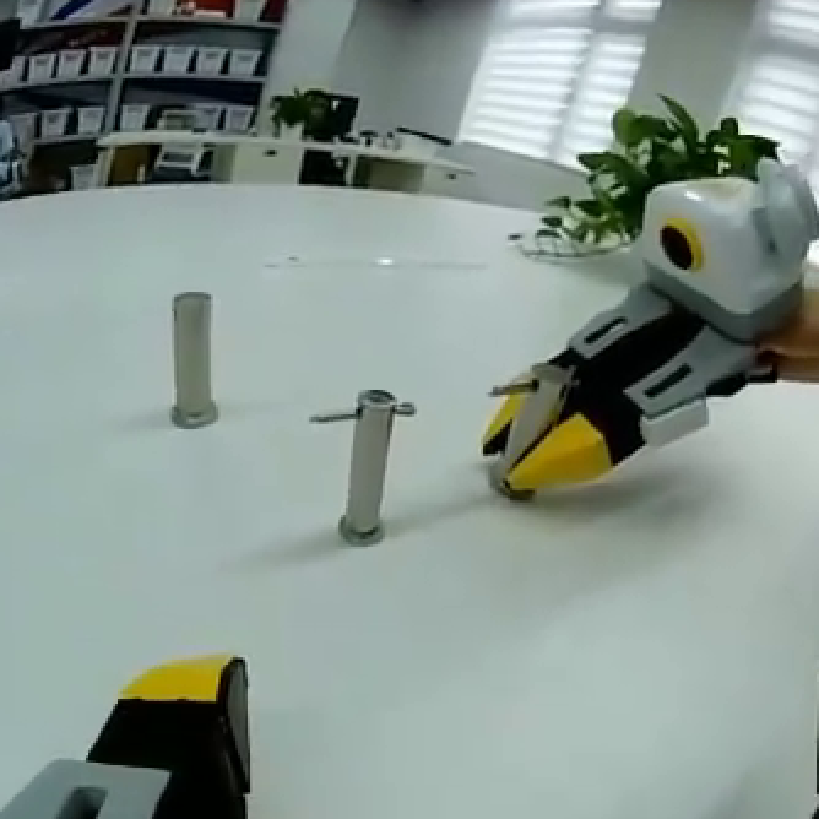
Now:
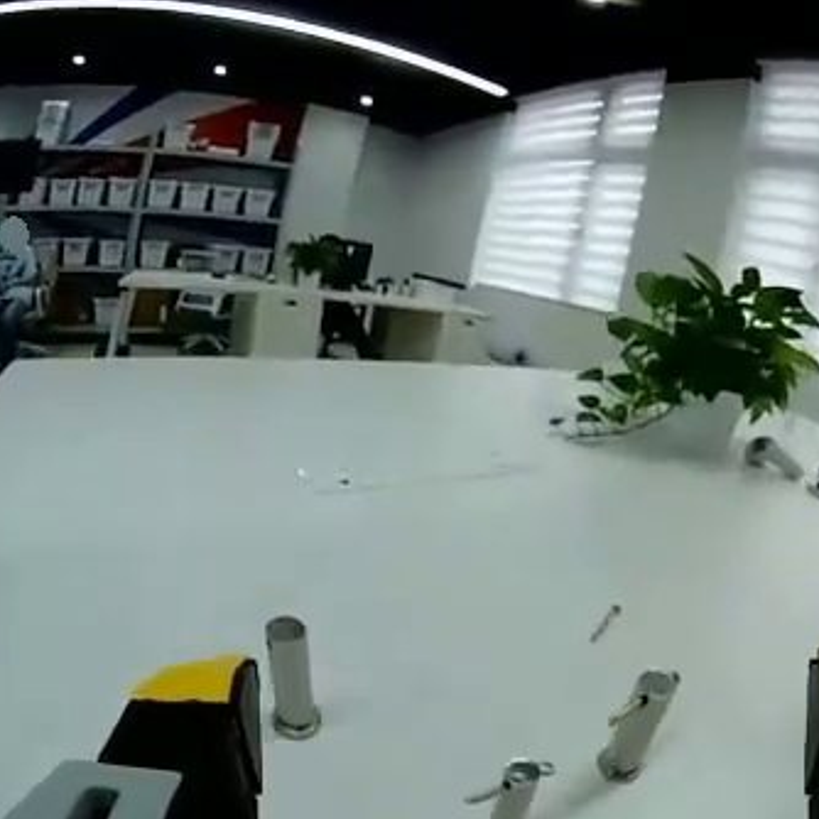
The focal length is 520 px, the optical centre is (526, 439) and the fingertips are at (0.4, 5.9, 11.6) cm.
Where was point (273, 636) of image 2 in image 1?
[177, 316]
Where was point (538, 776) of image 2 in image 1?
[394, 409]
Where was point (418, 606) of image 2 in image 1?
[338, 344]
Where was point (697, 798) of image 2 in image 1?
[593, 531]
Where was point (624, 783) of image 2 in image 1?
[514, 501]
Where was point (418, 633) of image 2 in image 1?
[332, 361]
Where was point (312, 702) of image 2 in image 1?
[210, 396]
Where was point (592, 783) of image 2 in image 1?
[478, 496]
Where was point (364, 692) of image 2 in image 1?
[266, 400]
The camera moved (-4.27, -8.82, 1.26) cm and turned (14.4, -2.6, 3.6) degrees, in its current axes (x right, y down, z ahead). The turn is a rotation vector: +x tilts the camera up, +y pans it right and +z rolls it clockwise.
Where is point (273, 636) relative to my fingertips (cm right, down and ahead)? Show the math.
Same point in image 1: (177, 316)
Lens distortion: too large to triangulate
Estimated depth ≈ 19.8 cm
Right of the camera ≈ -11.2 cm
Down from the camera ≈ 8.7 cm
From the fingertips = (right, down, depth) - fingertips = (-11.2, 8.7, 19.8) - (0.4, 5.9, 11.6) = (-11.6, 2.8, 8.2) cm
Is that point where the fingertips would close? no
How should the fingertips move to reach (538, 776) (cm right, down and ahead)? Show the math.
Same point in image 1: (394, 409)
Lens distortion: too large to triangulate
Estimated depth ≈ 16.2 cm
Right of the camera ≈ 0.4 cm
Down from the camera ≈ 12.3 cm
From the fingertips = (right, down, depth) - fingertips = (0.4, 12.3, 16.2) - (0.4, 5.9, 11.6) = (0.0, 6.4, 4.6) cm
Is that point where the fingertips would close? no
